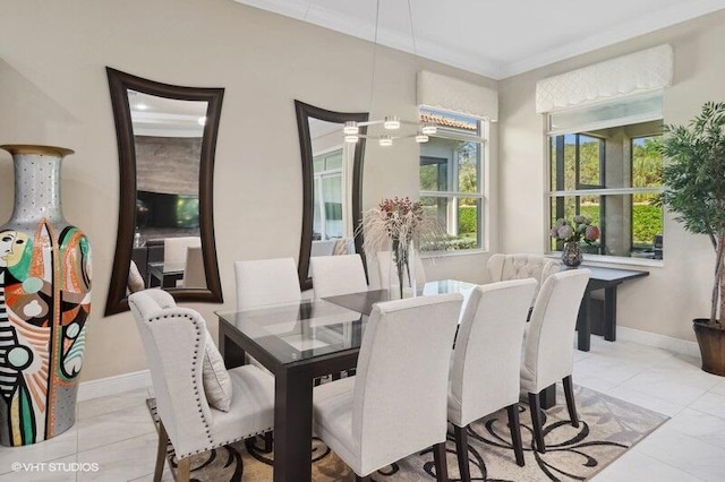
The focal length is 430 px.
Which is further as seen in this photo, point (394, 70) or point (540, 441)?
point (394, 70)

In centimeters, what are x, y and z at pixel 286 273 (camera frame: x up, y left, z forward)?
(-23, 56, 315)

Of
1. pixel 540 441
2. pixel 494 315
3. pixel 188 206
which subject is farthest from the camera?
pixel 188 206

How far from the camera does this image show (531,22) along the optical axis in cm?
425

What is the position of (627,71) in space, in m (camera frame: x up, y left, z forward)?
(1.68, -2.63, 4.30)

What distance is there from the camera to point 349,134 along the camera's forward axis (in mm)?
2949

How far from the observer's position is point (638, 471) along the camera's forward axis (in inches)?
87.7

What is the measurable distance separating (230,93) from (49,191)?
1590 millimetres

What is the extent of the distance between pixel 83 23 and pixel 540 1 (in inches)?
145

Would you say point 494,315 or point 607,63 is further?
point 607,63

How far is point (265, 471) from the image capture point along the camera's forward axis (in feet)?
7.29

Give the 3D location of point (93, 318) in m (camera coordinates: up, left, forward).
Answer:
(-0.56, 1.93, 3.10)

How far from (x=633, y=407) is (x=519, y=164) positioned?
3.25m

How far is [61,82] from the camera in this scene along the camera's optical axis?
2936 mm

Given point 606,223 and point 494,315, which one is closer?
point 494,315

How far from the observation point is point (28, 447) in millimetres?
2449

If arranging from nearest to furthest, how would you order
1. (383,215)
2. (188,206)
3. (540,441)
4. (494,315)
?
(494,315), (540,441), (383,215), (188,206)

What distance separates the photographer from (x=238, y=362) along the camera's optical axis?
2594mm

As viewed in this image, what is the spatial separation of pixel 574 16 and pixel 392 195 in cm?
244

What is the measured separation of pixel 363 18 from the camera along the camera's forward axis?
13.6ft

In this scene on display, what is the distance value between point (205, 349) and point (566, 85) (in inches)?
186

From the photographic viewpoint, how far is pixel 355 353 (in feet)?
6.44

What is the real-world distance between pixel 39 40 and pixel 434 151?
12.4 feet
